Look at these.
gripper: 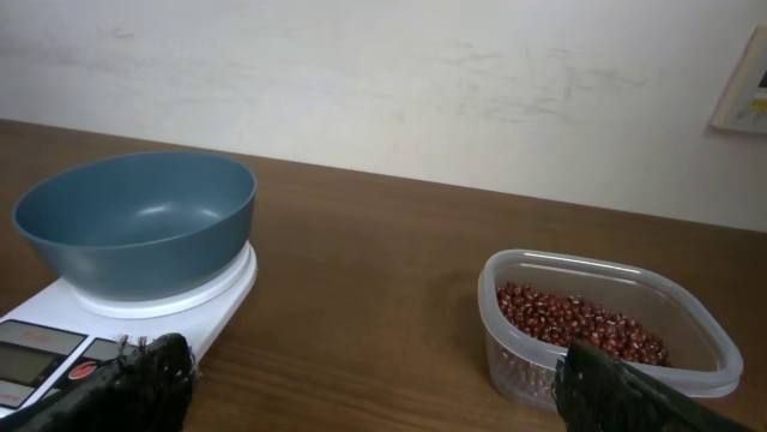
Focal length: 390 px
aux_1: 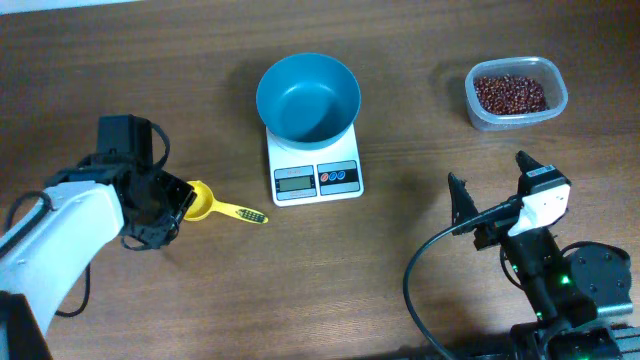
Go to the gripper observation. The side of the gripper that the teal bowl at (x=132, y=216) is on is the left.
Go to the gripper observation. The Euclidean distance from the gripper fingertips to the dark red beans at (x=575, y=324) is 25.5cm.
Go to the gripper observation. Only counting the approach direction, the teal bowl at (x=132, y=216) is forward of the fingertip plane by 26.1cm.
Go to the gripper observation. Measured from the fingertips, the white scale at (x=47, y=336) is 30.6cm away.
